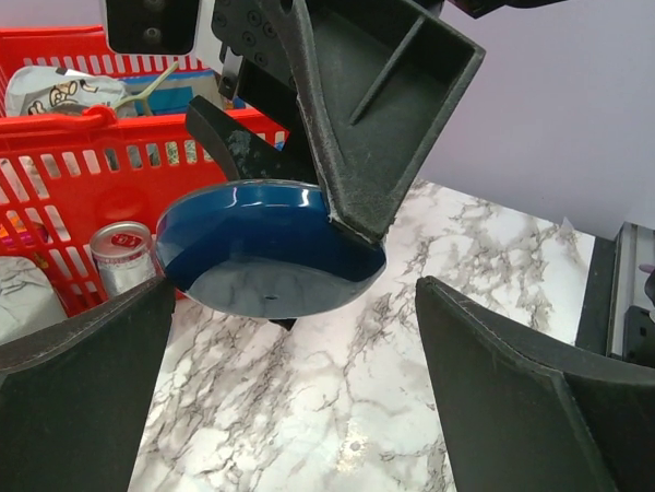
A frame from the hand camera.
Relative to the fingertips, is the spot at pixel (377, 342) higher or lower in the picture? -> lower
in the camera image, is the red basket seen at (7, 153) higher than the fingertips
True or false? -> true
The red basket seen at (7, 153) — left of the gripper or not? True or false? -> true
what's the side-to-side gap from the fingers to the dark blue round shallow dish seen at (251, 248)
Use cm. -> 0.9 cm to the left
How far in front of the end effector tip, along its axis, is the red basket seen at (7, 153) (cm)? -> 17.0 cm
